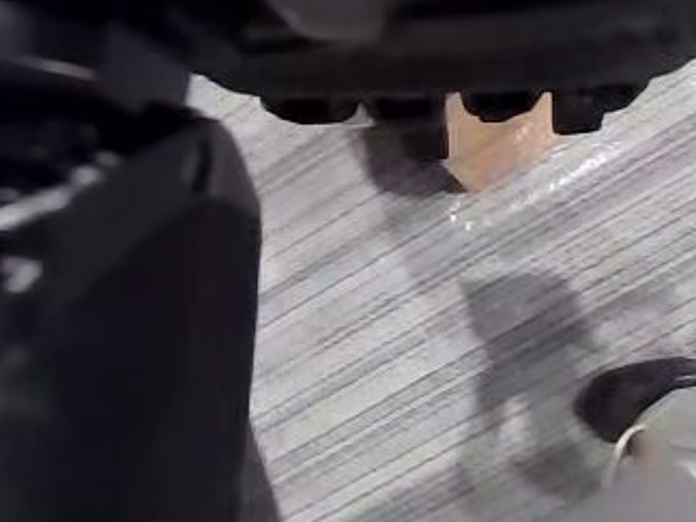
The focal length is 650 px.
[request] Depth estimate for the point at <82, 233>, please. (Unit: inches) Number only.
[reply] 1.8
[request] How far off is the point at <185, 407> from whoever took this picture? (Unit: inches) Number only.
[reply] 2.3
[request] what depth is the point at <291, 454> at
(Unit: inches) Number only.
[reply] 27.1
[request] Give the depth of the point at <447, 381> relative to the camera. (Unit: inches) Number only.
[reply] 25.0
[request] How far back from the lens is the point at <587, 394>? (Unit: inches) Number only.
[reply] 22.9
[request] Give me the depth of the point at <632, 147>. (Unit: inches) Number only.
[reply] 23.4
